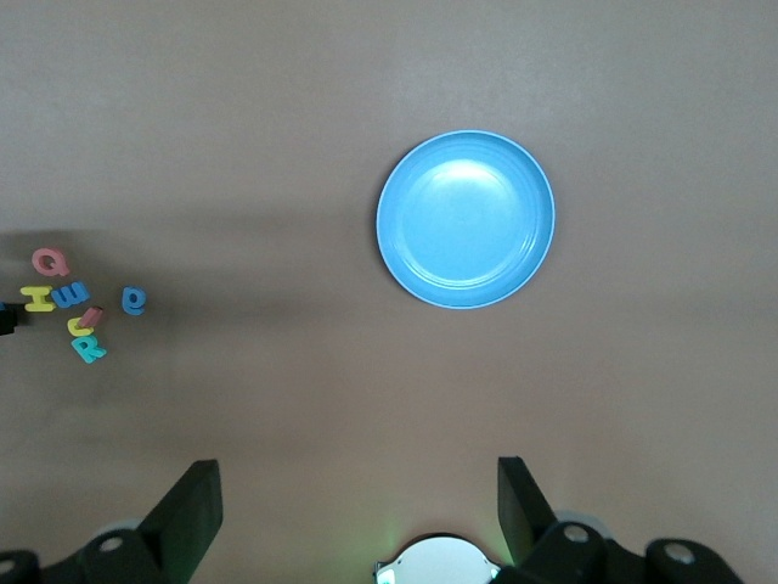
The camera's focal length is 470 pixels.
Determine whether the blue plate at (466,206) is positioned to the right of the gripper in the frame.
Yes.

Measure how far the blue plate sits above or below the gripper's centerline in the wrist view. Reply in plain English.
The up/down offset of the blue plate from the tool axis, in the gripper frame, is 115 millimetres up.

Along the line the hand is pointing, how far ahead of the fingertips does the blue plate lie? Reply in plain English.
The along-axis distance from the fingertips to the blue plate works out to 384 millimetres.

